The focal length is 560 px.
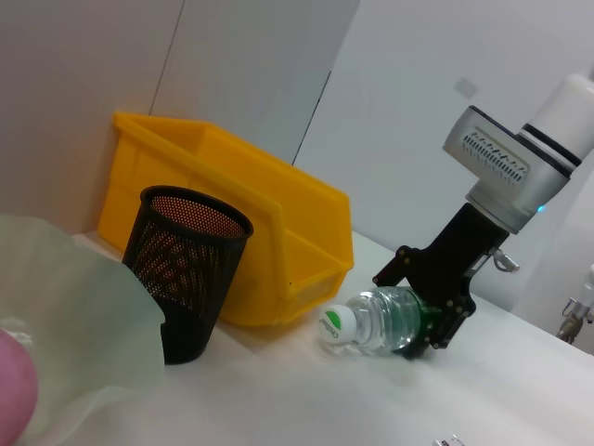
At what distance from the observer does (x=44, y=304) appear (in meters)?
0.380

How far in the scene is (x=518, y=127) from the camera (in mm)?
804

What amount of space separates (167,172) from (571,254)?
2.286m

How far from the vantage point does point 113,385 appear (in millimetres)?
314

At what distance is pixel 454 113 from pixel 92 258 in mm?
607

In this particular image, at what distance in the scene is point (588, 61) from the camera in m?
0.760

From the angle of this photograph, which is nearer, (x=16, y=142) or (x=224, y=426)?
(x=224, y=426)

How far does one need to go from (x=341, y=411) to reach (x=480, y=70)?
0.570m

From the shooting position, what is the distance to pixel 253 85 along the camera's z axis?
69.1 centimetres

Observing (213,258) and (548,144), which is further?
(548,144)

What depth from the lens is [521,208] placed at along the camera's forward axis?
1.602 ft

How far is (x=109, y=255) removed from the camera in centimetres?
51.8

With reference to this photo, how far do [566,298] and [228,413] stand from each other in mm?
2369

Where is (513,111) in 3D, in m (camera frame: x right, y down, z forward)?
(0.314, -0.161, 0.802)

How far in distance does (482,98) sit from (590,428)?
0.456m

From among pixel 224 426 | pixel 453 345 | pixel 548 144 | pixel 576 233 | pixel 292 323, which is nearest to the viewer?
pixel 224 426

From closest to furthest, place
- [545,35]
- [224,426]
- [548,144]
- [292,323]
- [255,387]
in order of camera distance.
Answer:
[224,426] < [255,387] < [548,144] < [292,323] < [545,35]

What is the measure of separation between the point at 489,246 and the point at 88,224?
0.373 metres

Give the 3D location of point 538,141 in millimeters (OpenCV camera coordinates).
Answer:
(207, -70, 476)

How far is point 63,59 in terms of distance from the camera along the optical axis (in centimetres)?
42.5

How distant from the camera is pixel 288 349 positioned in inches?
19.29

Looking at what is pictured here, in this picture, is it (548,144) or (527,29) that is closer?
(548,144)

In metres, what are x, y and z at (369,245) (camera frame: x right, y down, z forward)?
(0.122, 0.032, 0.871)
